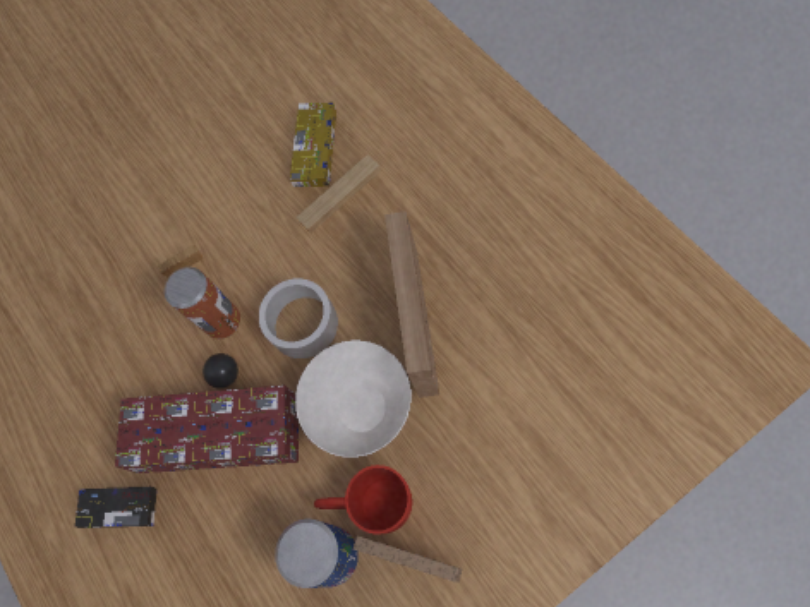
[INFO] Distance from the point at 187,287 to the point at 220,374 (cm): 12.5cm
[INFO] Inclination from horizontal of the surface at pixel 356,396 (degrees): 1 degree
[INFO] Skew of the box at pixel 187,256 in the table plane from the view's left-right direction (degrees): 31 degrees
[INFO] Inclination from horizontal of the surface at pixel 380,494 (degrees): 1 degree
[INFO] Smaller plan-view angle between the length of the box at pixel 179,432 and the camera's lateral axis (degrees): 3 degrees
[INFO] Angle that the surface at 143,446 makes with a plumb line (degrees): 90 degrees
